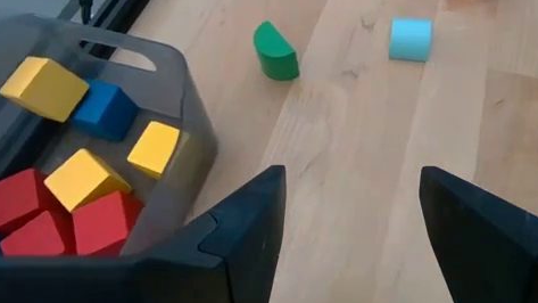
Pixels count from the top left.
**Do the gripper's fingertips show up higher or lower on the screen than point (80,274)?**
The gripper's fingertips are higher in the photo.

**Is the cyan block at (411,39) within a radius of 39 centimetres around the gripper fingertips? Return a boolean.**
true

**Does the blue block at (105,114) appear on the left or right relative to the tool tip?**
Left, I think.

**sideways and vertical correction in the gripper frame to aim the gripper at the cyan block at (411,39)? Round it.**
Shift 0.06 metres to the right and 0.02 metres up.

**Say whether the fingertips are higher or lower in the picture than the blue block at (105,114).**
In the picture, the fingertips appear lower than the blue block at (105,114).

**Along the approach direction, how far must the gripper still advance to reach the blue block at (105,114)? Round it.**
Approximately 0.14 metres.

